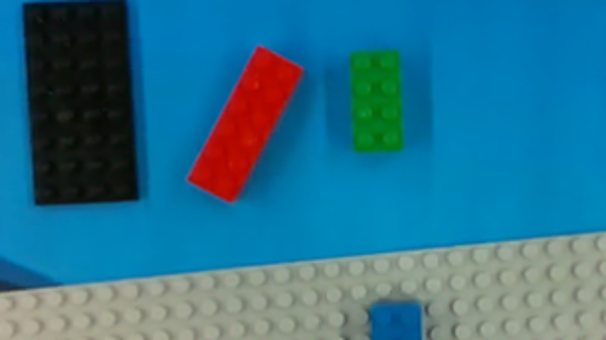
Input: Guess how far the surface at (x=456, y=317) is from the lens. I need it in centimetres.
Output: 28.6
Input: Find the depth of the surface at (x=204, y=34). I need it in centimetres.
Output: 29.1
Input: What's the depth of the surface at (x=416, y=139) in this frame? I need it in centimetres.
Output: 28.6
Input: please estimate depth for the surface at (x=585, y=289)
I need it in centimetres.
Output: 28.0
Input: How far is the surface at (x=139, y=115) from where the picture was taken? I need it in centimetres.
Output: 29.4
